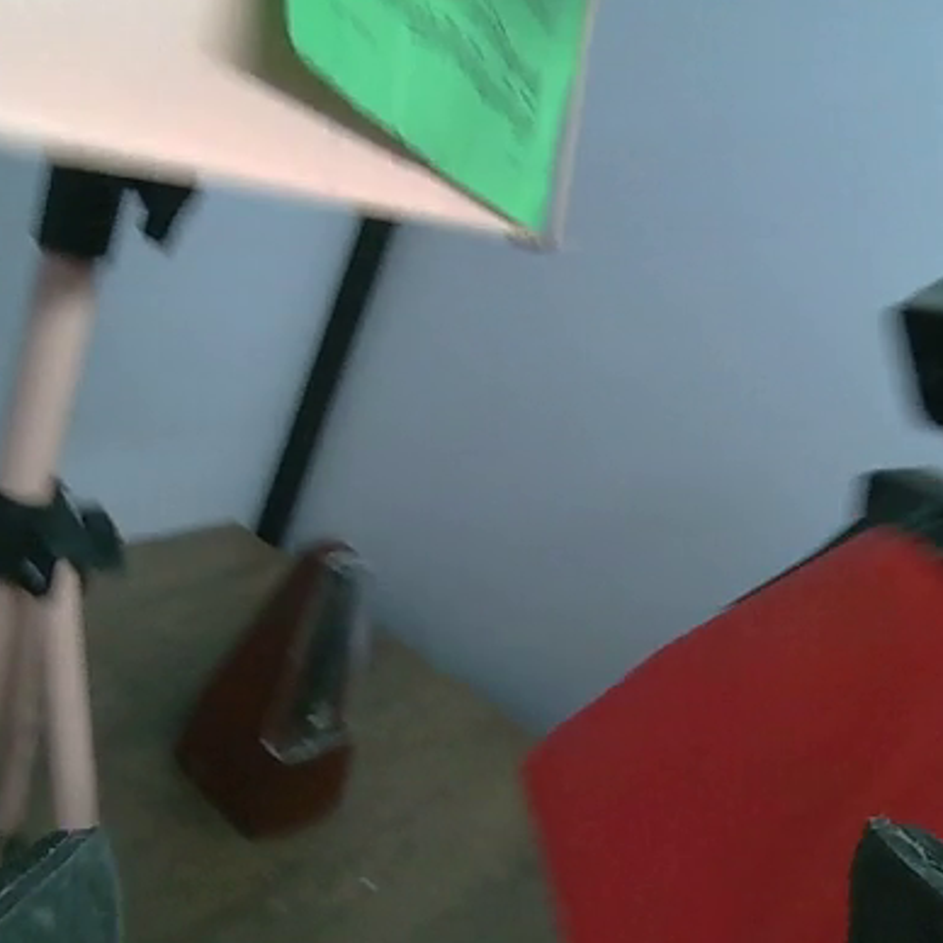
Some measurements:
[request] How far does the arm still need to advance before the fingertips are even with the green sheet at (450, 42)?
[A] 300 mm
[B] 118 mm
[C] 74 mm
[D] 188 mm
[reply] A
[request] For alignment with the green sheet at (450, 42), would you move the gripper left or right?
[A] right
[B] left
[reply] B
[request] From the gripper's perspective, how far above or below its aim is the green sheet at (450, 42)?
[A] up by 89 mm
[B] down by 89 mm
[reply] A
